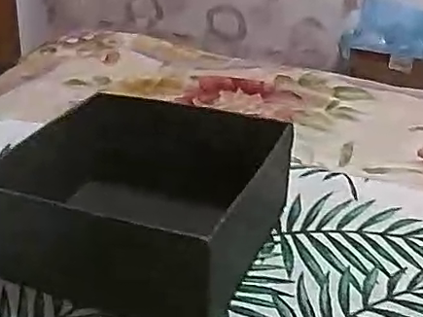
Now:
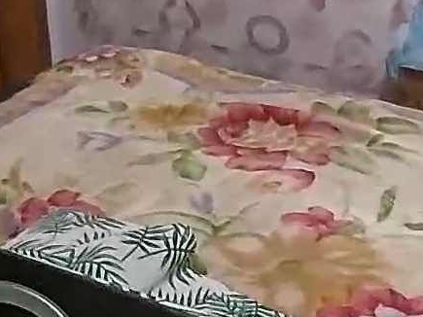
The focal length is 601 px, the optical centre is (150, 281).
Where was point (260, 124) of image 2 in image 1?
[229, 94]
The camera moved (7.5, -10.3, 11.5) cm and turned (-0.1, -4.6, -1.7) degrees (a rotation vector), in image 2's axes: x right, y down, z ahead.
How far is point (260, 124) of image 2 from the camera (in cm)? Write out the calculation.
Same point in image 1: (229, 94)
Lens distortion: too large to triangulate
Depth: about 114.5 cm
